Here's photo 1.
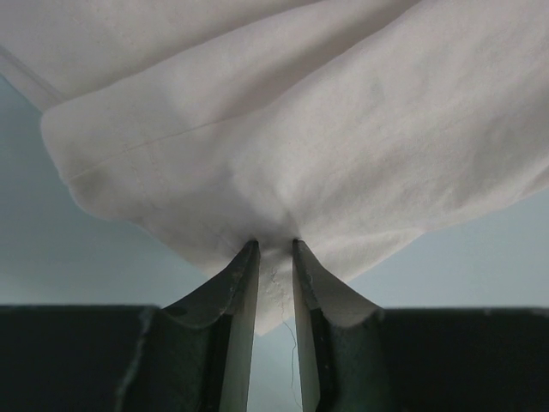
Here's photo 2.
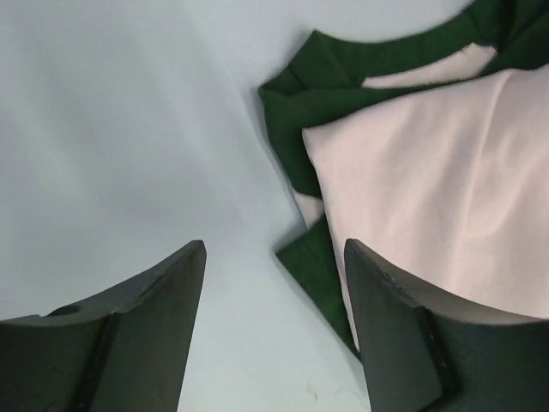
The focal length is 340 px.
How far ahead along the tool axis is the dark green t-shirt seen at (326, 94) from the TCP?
The approach-axis offset between the TCP and the dark green t-shirt seen at (326, 94) is 11.7 centimeters.
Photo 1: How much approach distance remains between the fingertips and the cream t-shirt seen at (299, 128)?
For the fingertips to be even with the cream t-shirt seen at (299, 128), the arm must advance 1.6 centimeters.
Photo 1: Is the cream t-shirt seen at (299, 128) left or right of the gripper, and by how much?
Compared with the fingertips, the cream t-shirt seen at (299, 128) sits off to the side by 1.0 centimeters right.
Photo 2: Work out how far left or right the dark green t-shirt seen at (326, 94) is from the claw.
The side offset from the fingertips to the dark green t-shirt seen at (326, 94) works out to 3.6 centimeters right.
